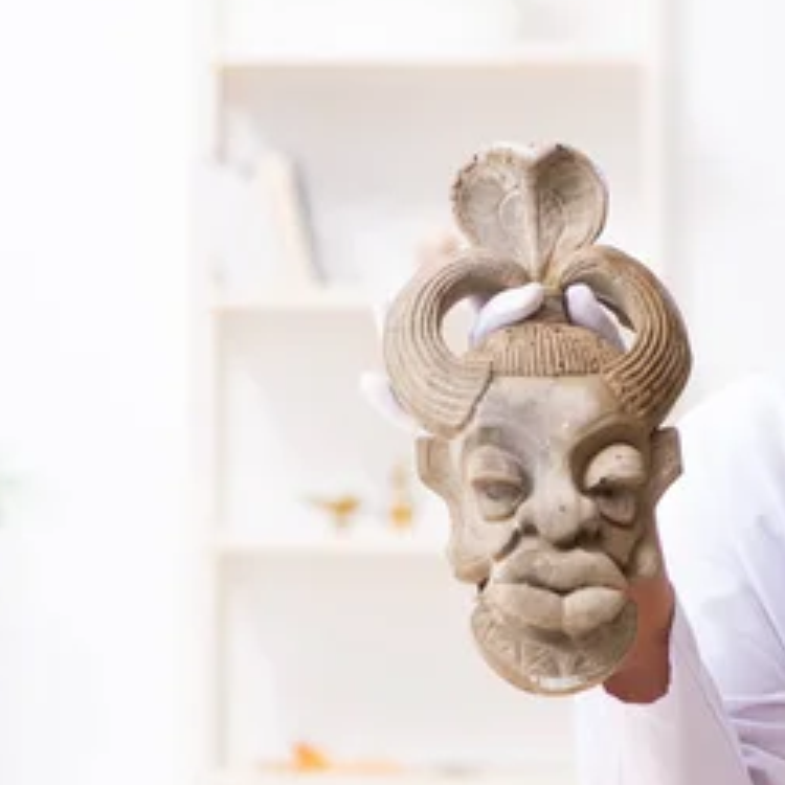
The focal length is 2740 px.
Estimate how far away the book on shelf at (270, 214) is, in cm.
424.6
